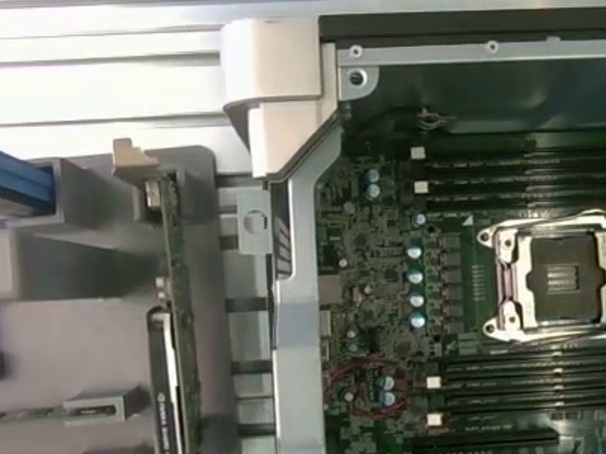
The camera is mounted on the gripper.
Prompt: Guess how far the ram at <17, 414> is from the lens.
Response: 14.3in.

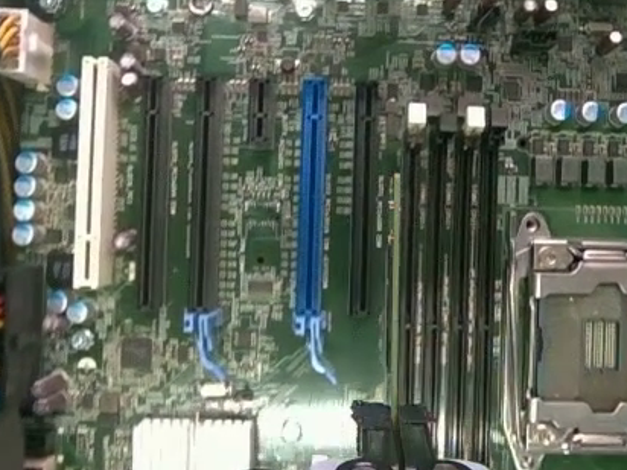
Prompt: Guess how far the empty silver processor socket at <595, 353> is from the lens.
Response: 9.1in.

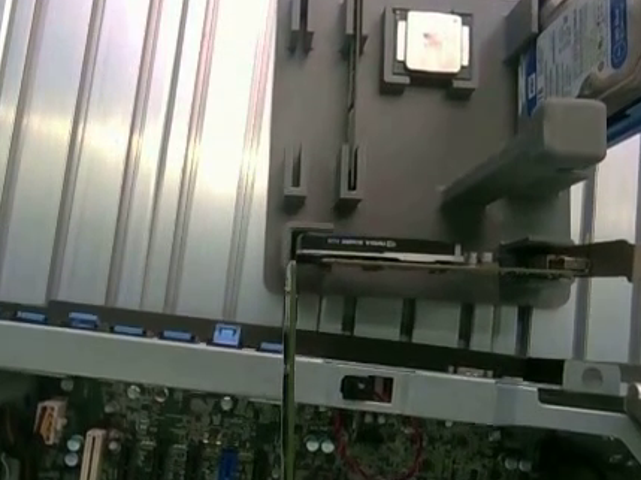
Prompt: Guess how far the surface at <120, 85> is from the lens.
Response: 15.9in.

